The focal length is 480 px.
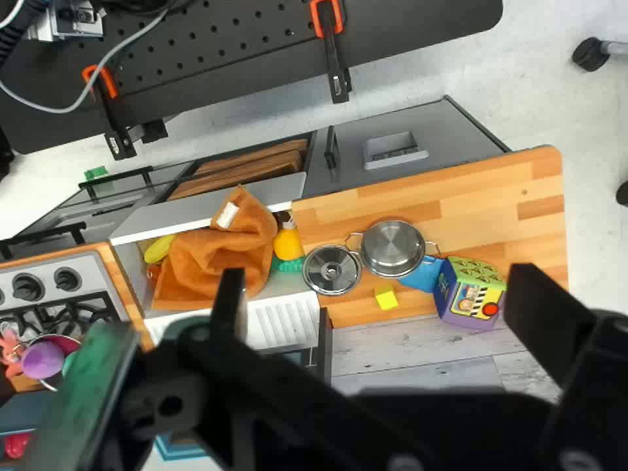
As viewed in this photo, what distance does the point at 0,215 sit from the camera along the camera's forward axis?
4.770 ft

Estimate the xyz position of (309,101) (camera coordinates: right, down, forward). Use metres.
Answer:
(-0.014, -0.355, 1.274)

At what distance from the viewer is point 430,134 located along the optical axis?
92.2 cm

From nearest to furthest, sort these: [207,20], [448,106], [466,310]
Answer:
[207,20] < [466,310] < [448,106]

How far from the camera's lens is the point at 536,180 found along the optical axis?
2.337 feet

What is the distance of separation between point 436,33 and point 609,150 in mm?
971

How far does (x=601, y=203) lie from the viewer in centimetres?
131.2

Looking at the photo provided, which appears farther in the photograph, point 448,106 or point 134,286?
point 448,106

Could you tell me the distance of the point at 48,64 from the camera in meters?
0.542

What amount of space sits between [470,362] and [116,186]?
0.918 meters

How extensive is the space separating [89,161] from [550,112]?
125.7cm

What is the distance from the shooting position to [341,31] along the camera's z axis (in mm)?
499

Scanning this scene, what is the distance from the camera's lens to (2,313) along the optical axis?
2.800 ft

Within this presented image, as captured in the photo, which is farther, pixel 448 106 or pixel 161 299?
pixel 448 106

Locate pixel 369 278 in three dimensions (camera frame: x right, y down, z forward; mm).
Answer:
(91, 71, 793)

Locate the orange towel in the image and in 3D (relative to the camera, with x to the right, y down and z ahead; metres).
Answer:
(199, 261), at (-0.194, 0.045, 0.804)

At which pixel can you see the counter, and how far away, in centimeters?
[473,197], 73.1 centimeters

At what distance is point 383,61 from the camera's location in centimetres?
121.5

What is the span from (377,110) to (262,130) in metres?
0.315
